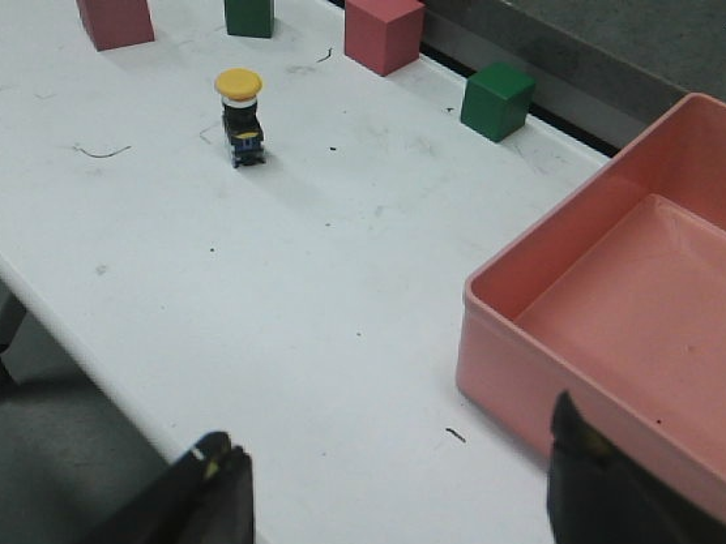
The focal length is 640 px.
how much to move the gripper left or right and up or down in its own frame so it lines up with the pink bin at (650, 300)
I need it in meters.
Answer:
Move 0.204 m to the right and 0.109 m down.
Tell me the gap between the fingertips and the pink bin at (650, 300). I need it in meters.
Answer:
Distance is 0.443 m.
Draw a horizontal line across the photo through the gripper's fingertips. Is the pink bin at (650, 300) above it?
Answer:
Yes.
